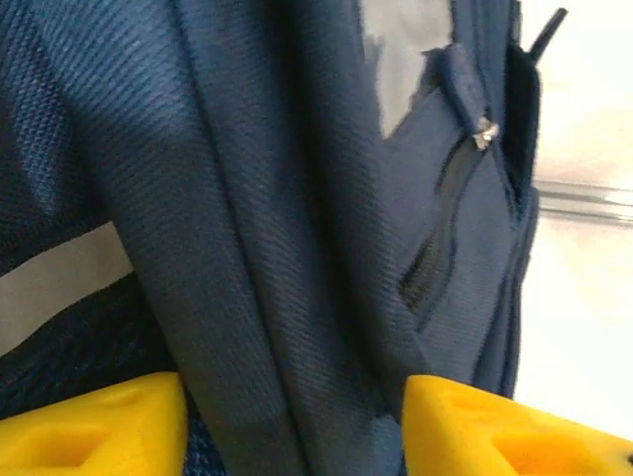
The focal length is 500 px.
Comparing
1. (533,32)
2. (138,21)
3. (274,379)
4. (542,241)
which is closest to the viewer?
(138,21)

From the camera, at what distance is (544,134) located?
1.794 ft

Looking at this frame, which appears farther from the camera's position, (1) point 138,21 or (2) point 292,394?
(2) point 292,394

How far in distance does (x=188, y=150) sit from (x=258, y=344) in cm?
3.2

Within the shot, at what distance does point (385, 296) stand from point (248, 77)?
45 mm

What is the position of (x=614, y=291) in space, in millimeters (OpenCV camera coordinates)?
(342, 61, 588)

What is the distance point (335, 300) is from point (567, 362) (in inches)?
22.44

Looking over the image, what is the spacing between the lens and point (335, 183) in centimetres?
8.3

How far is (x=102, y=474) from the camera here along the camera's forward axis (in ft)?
0.19

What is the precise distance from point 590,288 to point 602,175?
0.428ft

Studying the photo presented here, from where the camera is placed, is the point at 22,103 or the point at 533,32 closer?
the point at 22,103

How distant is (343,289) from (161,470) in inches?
1.66

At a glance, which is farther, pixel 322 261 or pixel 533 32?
pixel 533 32

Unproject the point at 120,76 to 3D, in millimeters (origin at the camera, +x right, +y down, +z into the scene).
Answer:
(-25, -21, 62)

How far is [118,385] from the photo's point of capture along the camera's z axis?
82mm

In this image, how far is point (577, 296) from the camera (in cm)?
59.8

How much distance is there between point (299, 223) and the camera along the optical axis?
8.2 centimetres

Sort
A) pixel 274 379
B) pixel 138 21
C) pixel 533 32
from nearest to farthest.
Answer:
pixel 138 21 < pixel 274 379 < pixel 533 32

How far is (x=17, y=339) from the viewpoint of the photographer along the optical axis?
0.07m

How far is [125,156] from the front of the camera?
6.6cm

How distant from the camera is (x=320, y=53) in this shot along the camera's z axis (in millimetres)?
76

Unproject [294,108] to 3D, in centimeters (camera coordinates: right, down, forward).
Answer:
(-0.4, -2.1, 8.0)

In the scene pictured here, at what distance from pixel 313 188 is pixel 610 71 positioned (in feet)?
1.50
